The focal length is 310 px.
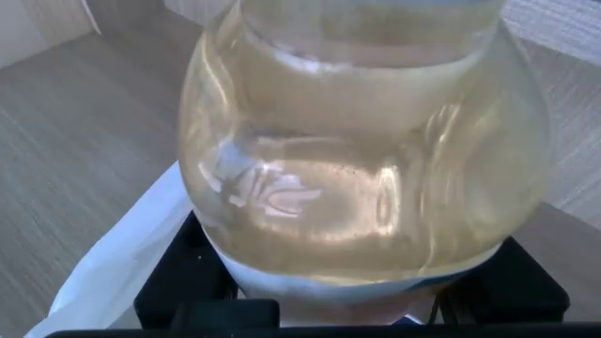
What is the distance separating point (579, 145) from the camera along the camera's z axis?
315 mm

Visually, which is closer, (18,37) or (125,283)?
(125,283)

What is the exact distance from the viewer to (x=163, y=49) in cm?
54.8

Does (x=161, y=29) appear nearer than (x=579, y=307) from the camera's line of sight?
No

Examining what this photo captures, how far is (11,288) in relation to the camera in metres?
0.289

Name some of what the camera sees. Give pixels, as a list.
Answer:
- bottle (365, 178)

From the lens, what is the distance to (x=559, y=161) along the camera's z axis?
0.334m

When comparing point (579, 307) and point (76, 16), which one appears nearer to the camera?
point (579, 307)

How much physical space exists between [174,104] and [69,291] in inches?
11.67

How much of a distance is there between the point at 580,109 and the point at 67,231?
54.6 centimetres

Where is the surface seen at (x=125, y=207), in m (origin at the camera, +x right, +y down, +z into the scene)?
(-0.203, 0.049, 0.351)

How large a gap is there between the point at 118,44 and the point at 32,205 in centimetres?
33.4

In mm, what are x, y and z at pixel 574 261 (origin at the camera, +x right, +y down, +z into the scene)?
(318, 111, 350)

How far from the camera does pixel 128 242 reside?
0.250 meters

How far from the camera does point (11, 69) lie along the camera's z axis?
0.480 metres

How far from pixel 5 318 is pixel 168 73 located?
1.241 ft

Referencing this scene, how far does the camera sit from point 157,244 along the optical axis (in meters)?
0.266

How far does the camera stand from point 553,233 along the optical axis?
368 millimetres
